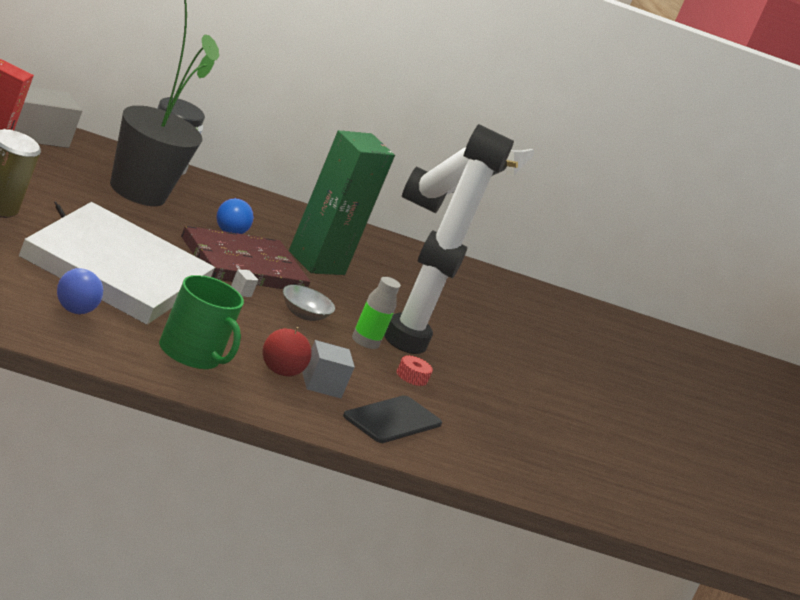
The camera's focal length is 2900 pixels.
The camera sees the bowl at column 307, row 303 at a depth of 14.3 feet.
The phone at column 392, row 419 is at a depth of 13.5 feet.
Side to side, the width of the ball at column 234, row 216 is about 0.2 feet.
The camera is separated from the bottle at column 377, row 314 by 14.0 feet.
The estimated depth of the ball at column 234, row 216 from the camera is 14.6 feet.
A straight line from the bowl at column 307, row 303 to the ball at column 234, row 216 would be 0.7 feet long.
